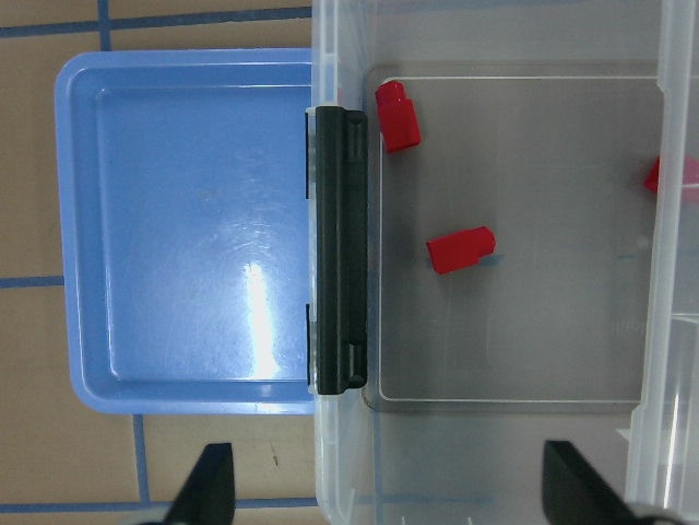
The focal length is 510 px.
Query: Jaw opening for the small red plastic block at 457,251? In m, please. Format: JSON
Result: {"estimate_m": 0.031}
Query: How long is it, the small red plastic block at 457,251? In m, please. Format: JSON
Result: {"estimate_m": 0.061}
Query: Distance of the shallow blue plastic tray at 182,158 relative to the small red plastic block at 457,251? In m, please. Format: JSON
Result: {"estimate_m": 0.271}
